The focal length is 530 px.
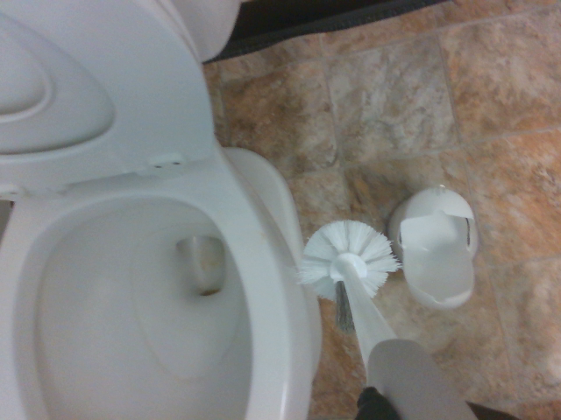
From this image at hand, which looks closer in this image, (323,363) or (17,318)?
(17,318)

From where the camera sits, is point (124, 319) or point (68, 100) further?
point (124, 319)

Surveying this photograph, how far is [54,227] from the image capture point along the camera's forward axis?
585 mm

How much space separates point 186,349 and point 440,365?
387mm

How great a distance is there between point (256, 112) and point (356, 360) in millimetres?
457

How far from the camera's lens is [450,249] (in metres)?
0.783

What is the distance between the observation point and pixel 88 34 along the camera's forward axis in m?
0.336

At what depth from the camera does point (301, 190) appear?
2.996ft

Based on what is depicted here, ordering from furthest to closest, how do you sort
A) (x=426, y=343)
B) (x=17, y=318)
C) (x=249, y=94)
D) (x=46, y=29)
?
(x=249, y=94) → (x=426, y=343) → (x=17, y=318) → (x=46, y=29)

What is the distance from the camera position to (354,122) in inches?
35.86

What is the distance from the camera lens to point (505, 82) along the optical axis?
2.824 feet

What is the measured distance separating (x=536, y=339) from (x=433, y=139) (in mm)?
343

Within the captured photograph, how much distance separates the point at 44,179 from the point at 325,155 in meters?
0.498

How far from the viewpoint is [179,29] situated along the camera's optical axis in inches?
13.68

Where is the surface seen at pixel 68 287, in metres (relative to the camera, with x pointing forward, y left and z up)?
(0.656, 0.260, -0.102)

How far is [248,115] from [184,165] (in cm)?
45.4

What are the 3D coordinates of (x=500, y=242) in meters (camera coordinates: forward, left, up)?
(0.826, -0.338, -0.059)

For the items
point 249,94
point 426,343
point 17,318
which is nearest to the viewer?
point 17,318

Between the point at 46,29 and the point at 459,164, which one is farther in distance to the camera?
the point at 459,164

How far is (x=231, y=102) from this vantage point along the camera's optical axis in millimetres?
967

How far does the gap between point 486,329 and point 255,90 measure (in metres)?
0.553

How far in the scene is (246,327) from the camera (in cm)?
59.4

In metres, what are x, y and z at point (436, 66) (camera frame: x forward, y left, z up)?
(0.890, -0.258, 0.231)
